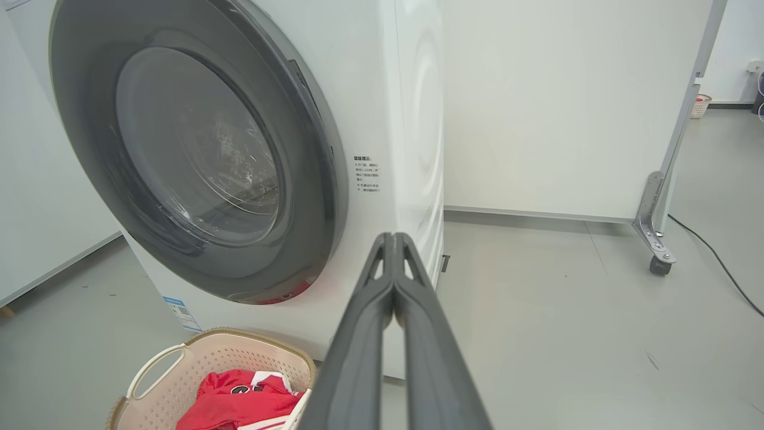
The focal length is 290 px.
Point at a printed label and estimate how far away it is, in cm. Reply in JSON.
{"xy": [367, 168], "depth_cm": 34.7}
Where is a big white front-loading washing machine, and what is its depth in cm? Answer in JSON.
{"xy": [250, 109], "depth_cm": 32.0}
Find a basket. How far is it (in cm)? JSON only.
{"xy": [224, 350], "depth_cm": 56.2}
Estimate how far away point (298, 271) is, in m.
0.40
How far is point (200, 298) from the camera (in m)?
0.61
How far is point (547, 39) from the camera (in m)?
0.69
